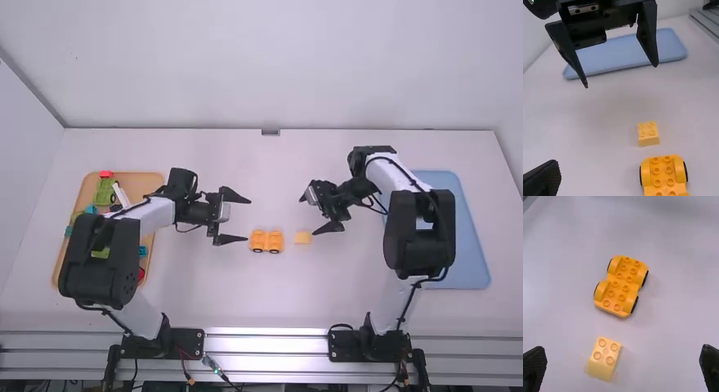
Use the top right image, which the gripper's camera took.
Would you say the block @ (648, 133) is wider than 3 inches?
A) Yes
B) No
B)
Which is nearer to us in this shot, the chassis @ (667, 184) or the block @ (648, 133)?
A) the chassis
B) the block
A)
